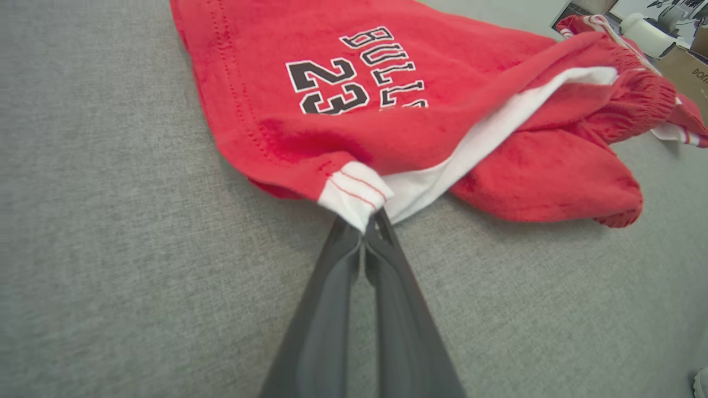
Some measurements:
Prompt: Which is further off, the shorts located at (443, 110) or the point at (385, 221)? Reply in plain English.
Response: Of the shorts located at (443, 110) and the point at (385, 221), the one sitting further away is the shorts located at (443, 110).

